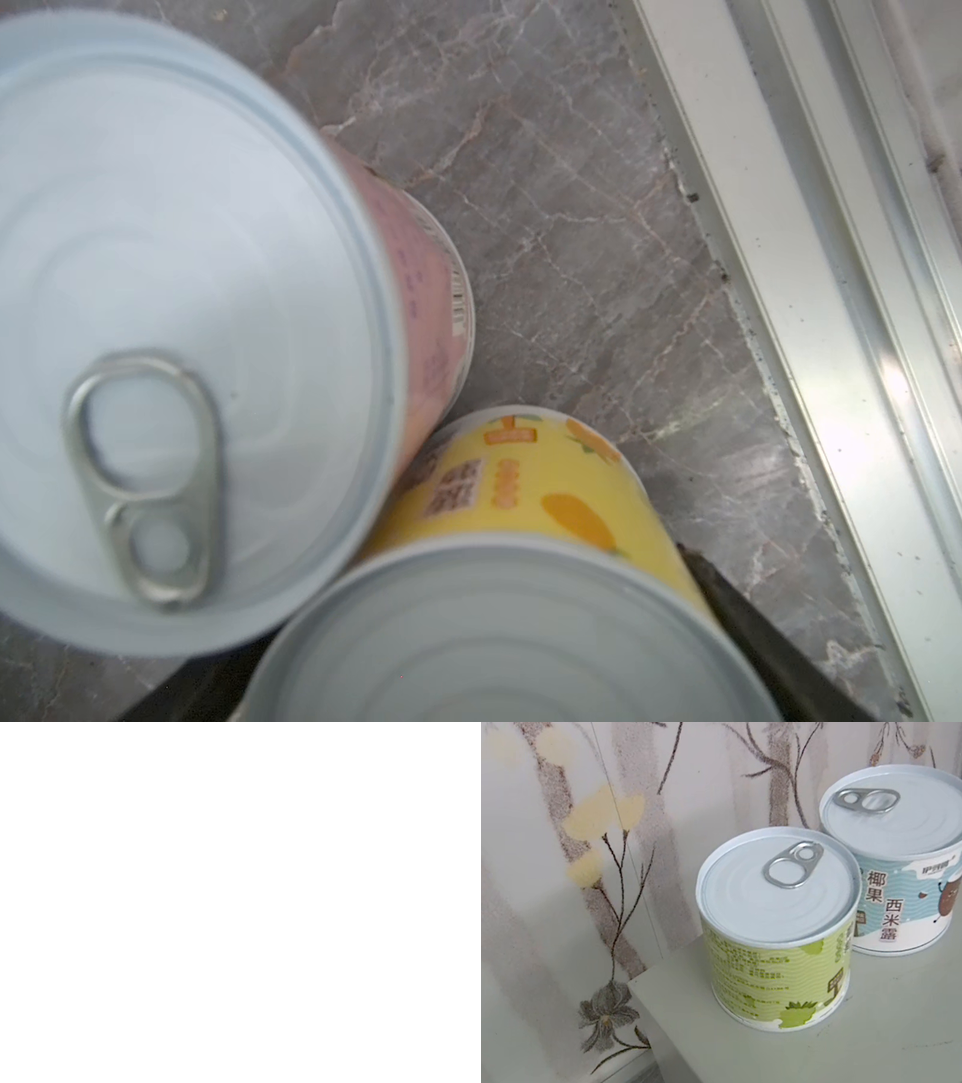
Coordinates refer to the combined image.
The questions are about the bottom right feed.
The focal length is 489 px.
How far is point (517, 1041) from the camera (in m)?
0.571
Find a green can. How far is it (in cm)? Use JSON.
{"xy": [777, 923], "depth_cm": 21.0}
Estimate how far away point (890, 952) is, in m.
0.262
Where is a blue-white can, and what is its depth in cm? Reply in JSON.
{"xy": [903, 863], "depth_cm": 22.2}
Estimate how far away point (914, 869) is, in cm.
22.3
